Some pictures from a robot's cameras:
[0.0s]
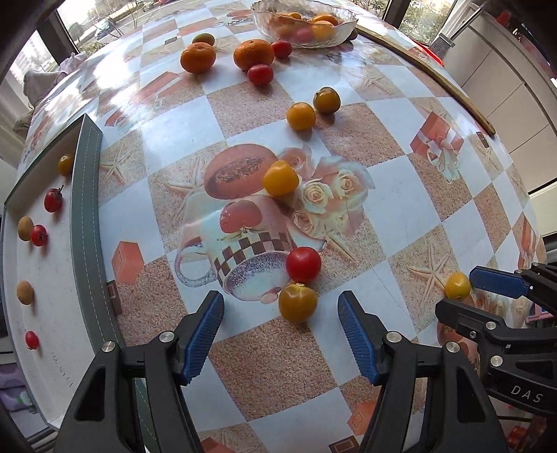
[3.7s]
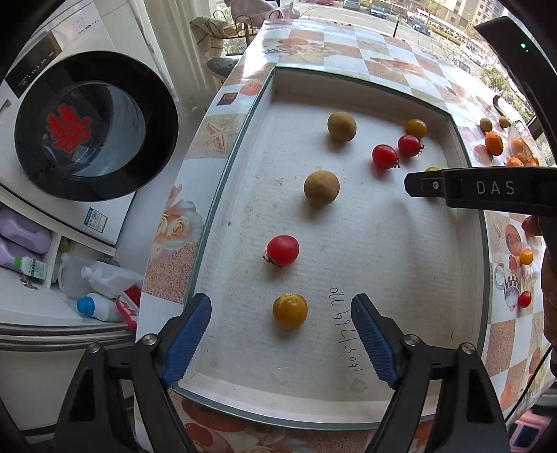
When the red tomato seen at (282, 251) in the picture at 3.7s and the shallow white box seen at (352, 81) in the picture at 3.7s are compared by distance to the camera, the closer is the red tomato.
